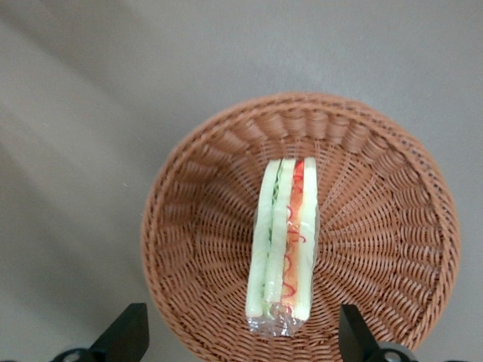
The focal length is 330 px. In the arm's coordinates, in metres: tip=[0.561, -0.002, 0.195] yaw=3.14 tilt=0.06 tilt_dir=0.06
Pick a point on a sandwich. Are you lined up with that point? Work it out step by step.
Sandwich: pixel (284, 242)
Going straight down, the gripper lands at: (260, 254)
Offset right in the image: about 0.018 m
Offset up in the image: about 0.009 m
Image right, in the arm's axes = (cos(yaw), sin(yaw)) = (cos(3.14), sin(3.14)) = (-1.000, 0.002)
Image up, in the arm's axes = (-sin(yaw), cos(yaw)) = (-0.002, -1.000)
Move = offset right * image right + offset up * image up = 0.018 * (-1.000, 0.002) + 0.009 * (-0.002, -1.000) = (-0.018, -0.009) m
Target = tip + move = (0.561, -0.002) + (-0.018, -0.009) = (0.543, -0.011) m
Distance to move = sqrt((-0.018)^2 + (-0.009)^2) = 0.02012 m
Lined up (within 0.02 m)? 0.02012 >= 0.02, so no
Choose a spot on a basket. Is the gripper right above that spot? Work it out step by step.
Basket: pixel (201, 191)
Going straight down, the gripper lands at: (260, 254)
Offset right in the image: about -0.068 m
Offset up in the image: about 0.037 m
Image right, in the arm's axes = (cos(yaw), sin(yaw)) = (cos(3.14), sin(3.14)) = (-1.000, 0.002)
Image up, in the arm's axes = (-sin(yaw), cos(yaw)) = (-0.002, -1.000)
Move = offset right * image right + offset up * image up = -0.068 * (-1.000, 0.002) + 0.037 * (-0.002, -1.000) = (0.068, -0.037) m
Target = tip + move = (0.561, -0.002) + (0.068, -0.037) = (0.629, -0.039) m
Distance to move = sqrt(0.068^2 + (-0.037)^2) = 0.077 m
Lined up (within 0.02 m)? 0.077 >= 0.02, so no
